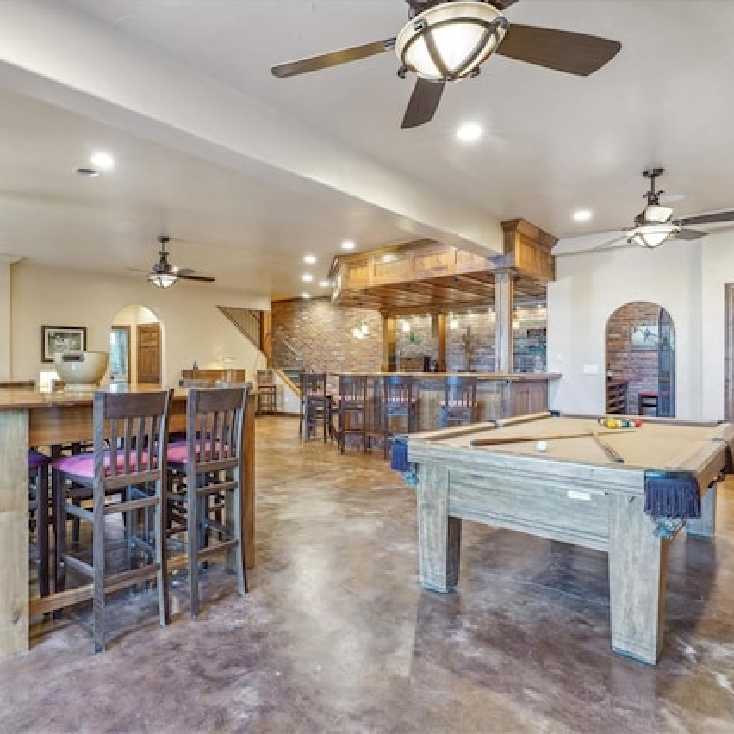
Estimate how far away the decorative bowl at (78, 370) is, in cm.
296.9
